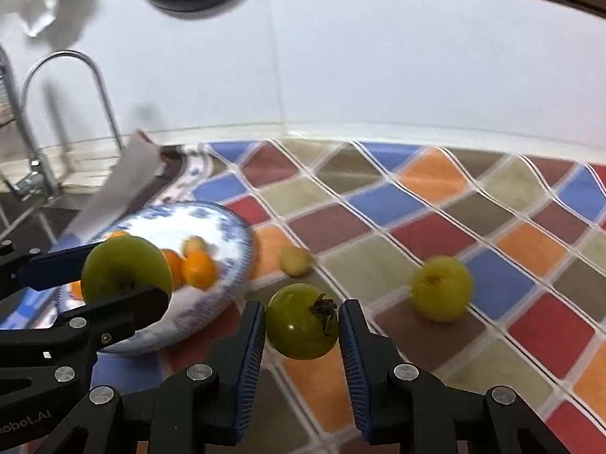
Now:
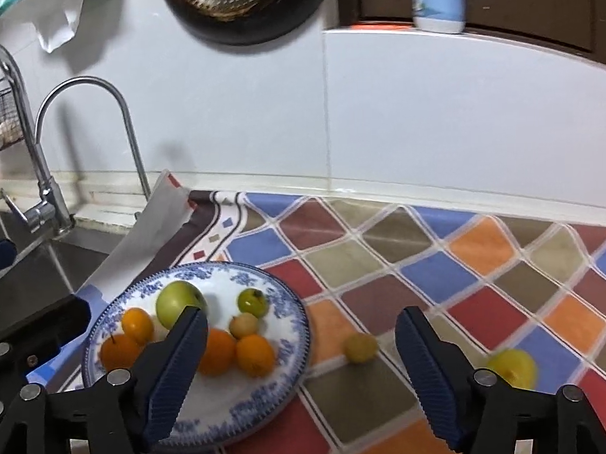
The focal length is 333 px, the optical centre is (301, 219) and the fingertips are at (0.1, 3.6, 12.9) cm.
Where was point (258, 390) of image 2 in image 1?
[199, 300]
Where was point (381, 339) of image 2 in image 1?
[320, 256]
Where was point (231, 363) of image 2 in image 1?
[178, 279]
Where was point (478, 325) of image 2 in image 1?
[420, 245]
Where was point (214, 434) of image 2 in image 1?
[157, 338]
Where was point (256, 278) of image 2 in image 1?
[211, 211]
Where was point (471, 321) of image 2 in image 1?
[414, 242]
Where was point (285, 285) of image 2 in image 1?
[237, 215]
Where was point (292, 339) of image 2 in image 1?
[235, 257]
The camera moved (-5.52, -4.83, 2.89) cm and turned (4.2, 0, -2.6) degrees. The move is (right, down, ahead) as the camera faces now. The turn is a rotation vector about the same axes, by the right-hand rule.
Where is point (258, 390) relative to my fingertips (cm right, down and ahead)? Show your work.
In image 1: (199, 300)
Lens distortion: too large to triangulate
Depth ≈ 23.1 cm
Right of the camera ≈ -3.3 cm
Down from the camera ≈ 13.1 cm
From the fingertips = (right, down, depth) - fingertips = (-3.3, 13.1, 23.1) - (0.1, 3.6, 12.9) = (-3.4, 9.5, 10.2) cm
Is that point where the fingertips would close? no
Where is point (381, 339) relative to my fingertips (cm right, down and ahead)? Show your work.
In image 1: (320, 256)
Lens distortion: too large to triangulate
Depth ≈ 27.6 cm
Right of the camera ≈ 7.1 cm
Down from the camera ≈ 10.6 cm
From the fingertips = (right, down, depth) - fingertips = (7.1, 10.6, 27.6) - (0.1, 3.6, 12.9) = (7.0, 7.0, 14.7) cm
Is that point where the fingertips would close? no
